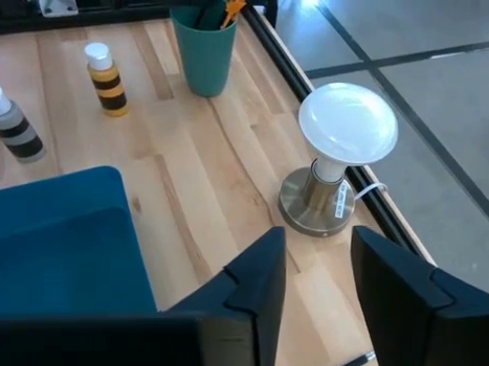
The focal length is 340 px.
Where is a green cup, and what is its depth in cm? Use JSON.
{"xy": [205, 42], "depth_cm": 43.4}
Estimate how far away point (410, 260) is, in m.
0.08
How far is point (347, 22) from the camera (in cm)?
233.7
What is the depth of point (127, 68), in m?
0.53
